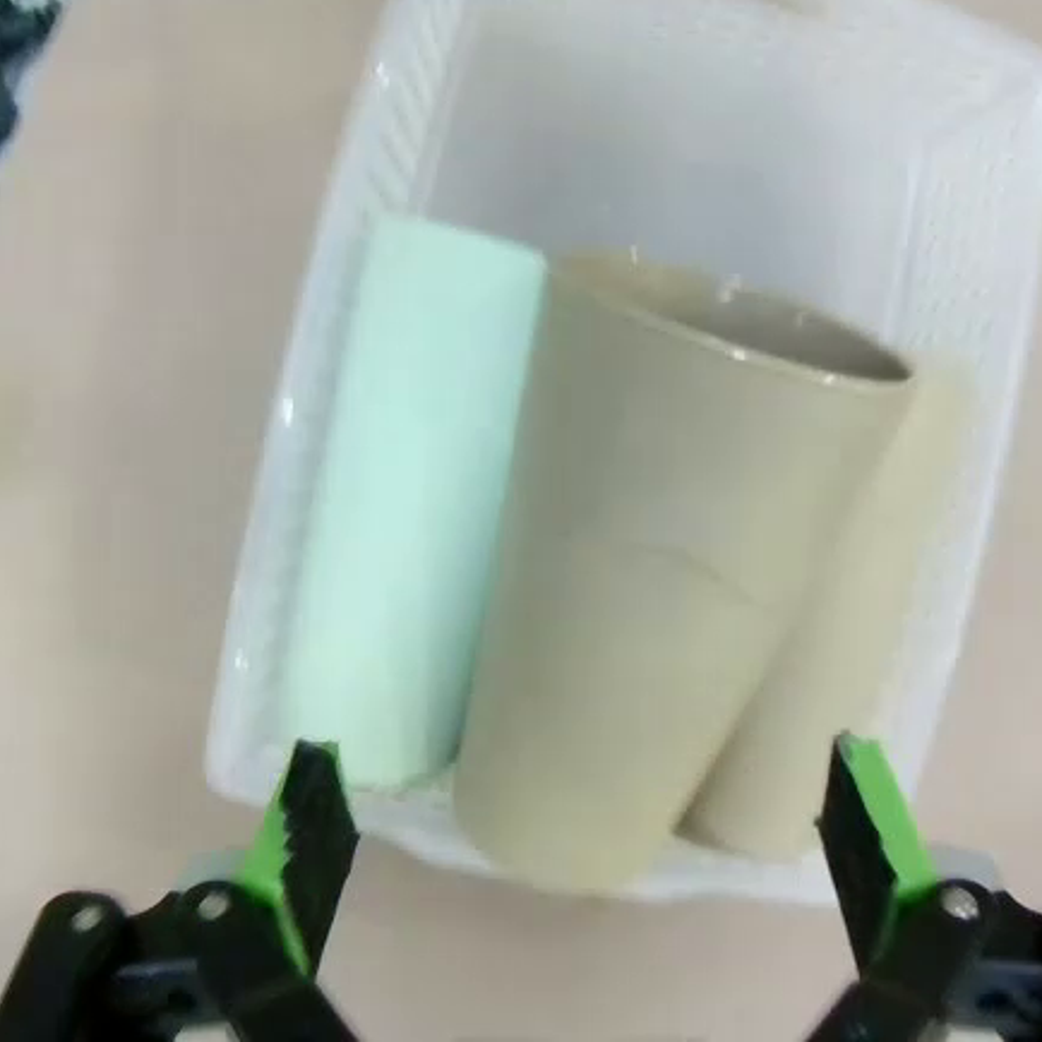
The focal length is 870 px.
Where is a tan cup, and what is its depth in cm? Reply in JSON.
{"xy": [707, 423], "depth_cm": 15.9}
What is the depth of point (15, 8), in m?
0.423
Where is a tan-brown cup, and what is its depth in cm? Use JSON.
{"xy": [755, 807], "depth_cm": 24.7}
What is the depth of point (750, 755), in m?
0.245
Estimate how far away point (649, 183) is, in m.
0.326
